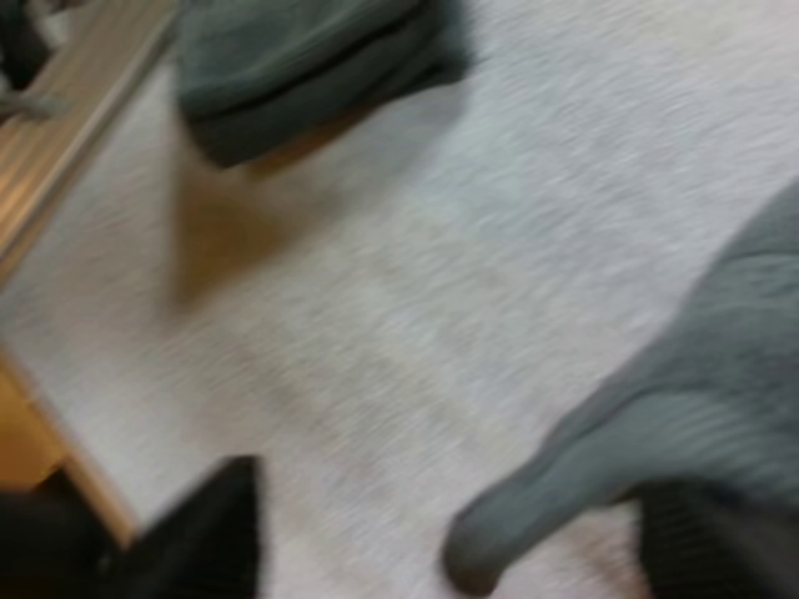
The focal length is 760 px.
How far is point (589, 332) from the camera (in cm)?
32.0
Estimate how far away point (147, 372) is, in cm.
43.0
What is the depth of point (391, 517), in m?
0.340
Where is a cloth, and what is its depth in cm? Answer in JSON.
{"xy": [270, 69], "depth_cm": 35.8}
